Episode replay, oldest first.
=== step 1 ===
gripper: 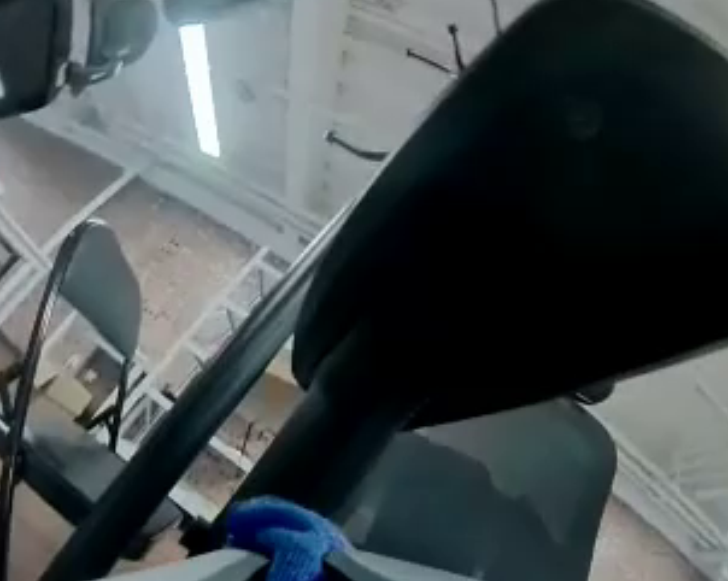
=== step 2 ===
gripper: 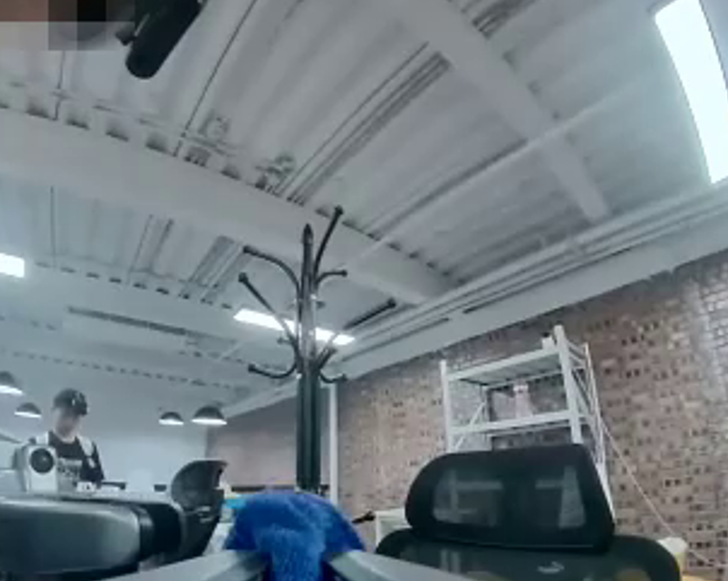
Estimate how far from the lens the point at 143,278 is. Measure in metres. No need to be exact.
Approximately 2.8 meters
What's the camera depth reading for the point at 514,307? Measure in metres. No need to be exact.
Approximately 2.9 meters
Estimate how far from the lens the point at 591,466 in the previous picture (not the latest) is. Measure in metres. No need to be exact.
Approximately 0.5 meters
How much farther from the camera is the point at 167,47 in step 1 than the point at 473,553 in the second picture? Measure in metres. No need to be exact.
2.0 meters
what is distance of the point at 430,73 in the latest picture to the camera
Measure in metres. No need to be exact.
Approximately 1.7 meters
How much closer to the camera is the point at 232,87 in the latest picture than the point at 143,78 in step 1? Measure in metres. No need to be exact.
1.1 meters
